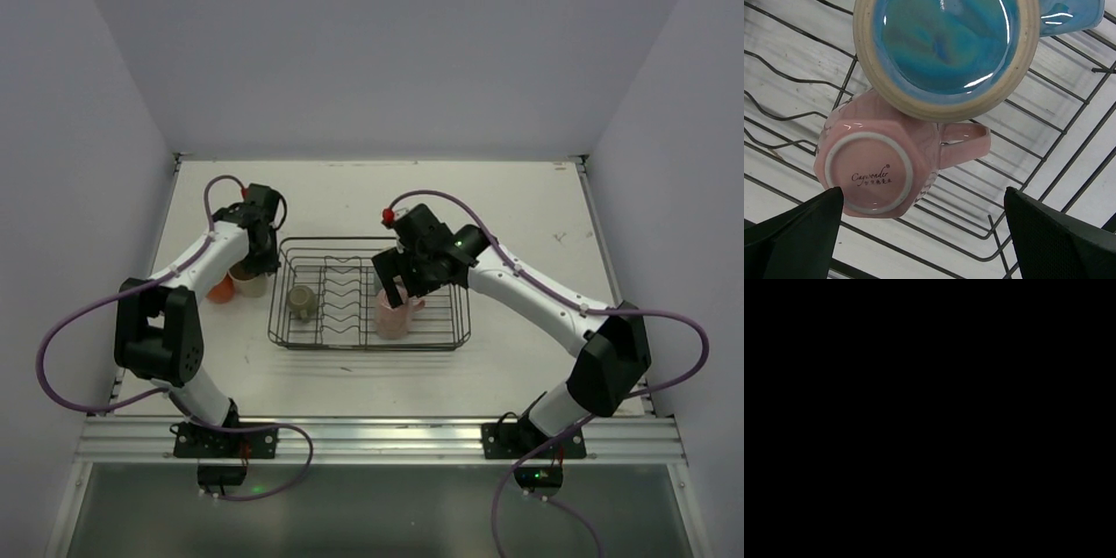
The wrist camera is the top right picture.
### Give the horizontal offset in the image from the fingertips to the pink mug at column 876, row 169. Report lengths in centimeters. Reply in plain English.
The arm's lateral step to align the jaws with the pink mug at column 876, row 169 is 2.3 centimeters to the left.

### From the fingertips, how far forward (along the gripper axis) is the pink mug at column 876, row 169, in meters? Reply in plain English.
Ignoring sideways offset, the pink mug at column 876, row 169 is ahead of the fingertips along the approach axis by 0.007 meters.

